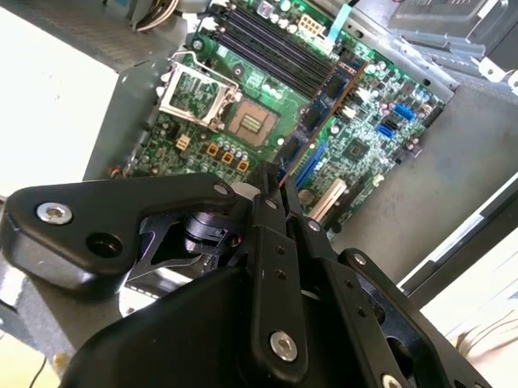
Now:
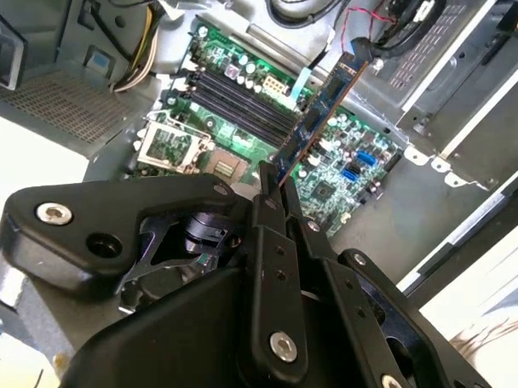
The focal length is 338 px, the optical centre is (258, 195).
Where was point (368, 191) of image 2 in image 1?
[405, 150]
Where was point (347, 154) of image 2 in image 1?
[384, 106]
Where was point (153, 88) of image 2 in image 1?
[178, 31]
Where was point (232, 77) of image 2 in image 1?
[265, 15]
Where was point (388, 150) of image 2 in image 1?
[428, 103]
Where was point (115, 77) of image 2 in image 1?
[137, 16]
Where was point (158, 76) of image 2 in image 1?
[184, 15]
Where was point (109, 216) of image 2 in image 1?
on the gripper
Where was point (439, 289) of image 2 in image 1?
[505, 234]
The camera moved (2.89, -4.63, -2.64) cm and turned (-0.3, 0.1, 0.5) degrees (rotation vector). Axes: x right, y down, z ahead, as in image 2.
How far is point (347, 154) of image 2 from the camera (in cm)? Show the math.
Match in image 1: (384, 106)
Lens distortion: small
With the camera's turn undone = (384, 106) rotated by (0.3, -0.1, -0.5) degrees = (383, 103)
Parallax in y = 103 - 154 = -51 px
Pixels from centre = 103 - 195 = -92 px
Depth = (focal length * move down - pixels from centre * move ahead) / parallax = (338 * (-4.63) - (-92) * (-2.64)) / (-51) = (-1564.94 - 242.88) / (-51) = -1807.82 / (-51) = 35.4 cm
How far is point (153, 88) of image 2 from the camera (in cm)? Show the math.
Match in image 1: (178, 31)
Lens distortion: small
With the camera's turn undone = (178, 31) rotated by (0.3, -0.1, -0.5) degrees = (176, 29)
Parallax in y = 29 - 88 = -59 px
Pixels from centre = 29 - 195 = -166 px
Depth = (focal length * move down - pixels from centre * move ahead) / parallax = (338 * (-4.63) - (-166) * (-2.64)) / (-59) = (-1564.94 - 438.24) / (-59) = -2003.18 / (-59) = 34.0 cm
